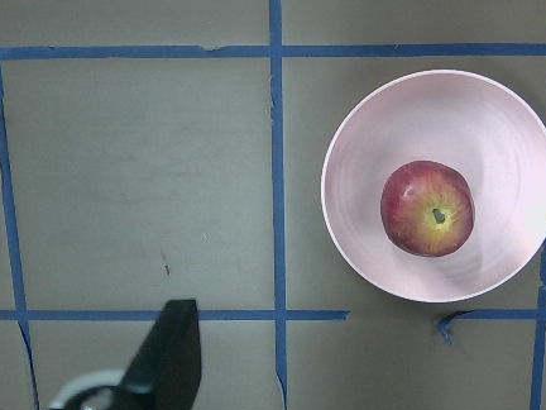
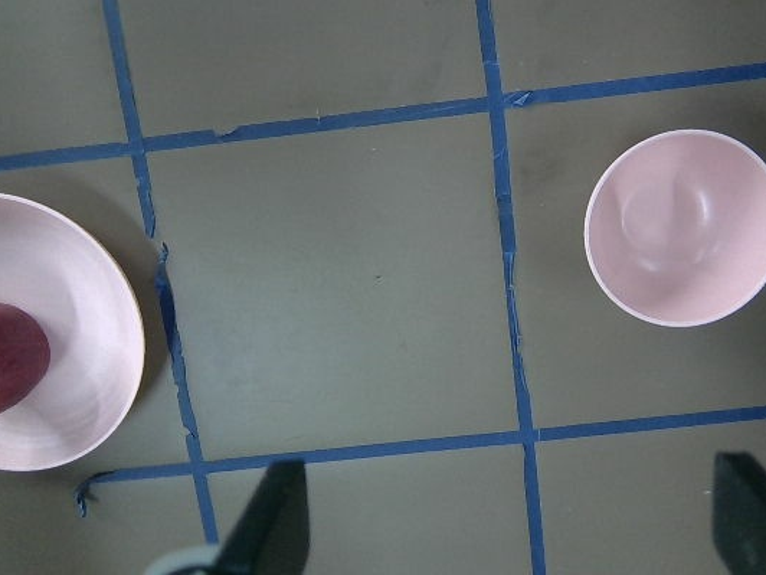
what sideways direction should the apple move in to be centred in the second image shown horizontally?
Right.

